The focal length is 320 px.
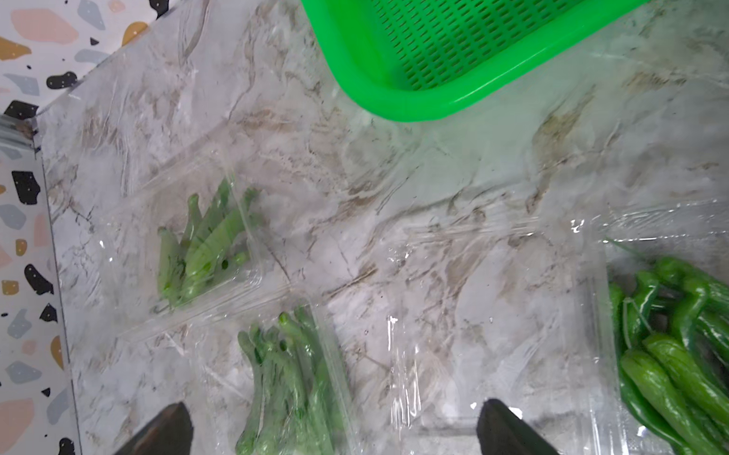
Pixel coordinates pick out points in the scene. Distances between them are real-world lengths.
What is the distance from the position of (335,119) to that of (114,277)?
32.9 centimetres

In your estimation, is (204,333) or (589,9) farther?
(204,333)

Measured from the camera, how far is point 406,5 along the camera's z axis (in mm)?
301

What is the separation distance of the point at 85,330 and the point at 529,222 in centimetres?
51.7

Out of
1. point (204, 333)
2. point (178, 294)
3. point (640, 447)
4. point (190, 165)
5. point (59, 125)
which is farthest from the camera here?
point (59, 125)

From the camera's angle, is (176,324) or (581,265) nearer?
(581,265)

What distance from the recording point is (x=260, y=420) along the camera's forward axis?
26.8 centimetres

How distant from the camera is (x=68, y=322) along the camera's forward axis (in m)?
0.388

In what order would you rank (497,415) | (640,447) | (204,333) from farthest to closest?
(204,333), (640,447), (497,415)

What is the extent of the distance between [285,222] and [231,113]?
5.41 inches

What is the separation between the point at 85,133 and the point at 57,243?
0.149m

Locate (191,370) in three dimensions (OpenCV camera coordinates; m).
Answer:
(-0.189, 0.146, 0.327)

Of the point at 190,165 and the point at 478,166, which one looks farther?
the point at 190,165

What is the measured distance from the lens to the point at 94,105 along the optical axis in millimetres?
408

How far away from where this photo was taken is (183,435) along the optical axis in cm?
8.3

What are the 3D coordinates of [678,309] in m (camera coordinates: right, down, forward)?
(0.192, 0.048, 0.213)

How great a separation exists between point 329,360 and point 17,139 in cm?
59.5

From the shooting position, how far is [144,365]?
1.129 feet

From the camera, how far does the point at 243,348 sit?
0.294 meters

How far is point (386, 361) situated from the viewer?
10.90 inches

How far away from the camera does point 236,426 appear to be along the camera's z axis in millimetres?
307

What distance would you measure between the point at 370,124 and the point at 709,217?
25.0cm

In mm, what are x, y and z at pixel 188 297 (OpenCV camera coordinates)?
(-168, 63, 287)
